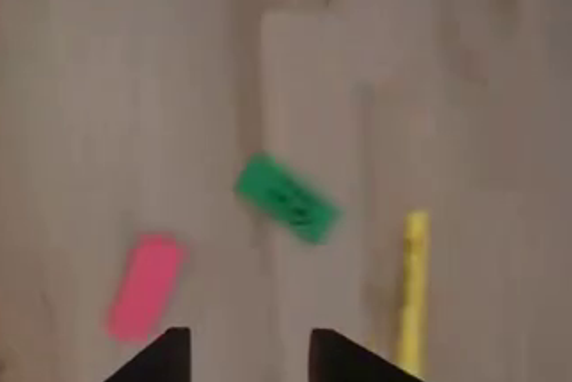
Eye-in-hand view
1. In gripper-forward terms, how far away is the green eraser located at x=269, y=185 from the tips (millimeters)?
around 168 millimeters
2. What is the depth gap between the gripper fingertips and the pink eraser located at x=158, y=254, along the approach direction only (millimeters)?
around 148 millimeters
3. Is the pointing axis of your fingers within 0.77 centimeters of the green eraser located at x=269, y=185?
no
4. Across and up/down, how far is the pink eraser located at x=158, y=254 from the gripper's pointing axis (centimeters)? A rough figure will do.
left: 3 centimeters; down: 3 centimeters
